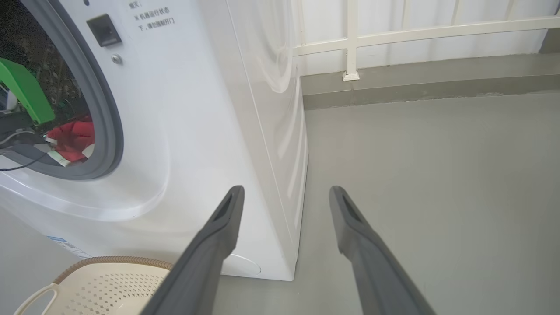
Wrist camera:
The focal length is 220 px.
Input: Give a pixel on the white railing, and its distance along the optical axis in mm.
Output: (350, 39), 809 mm
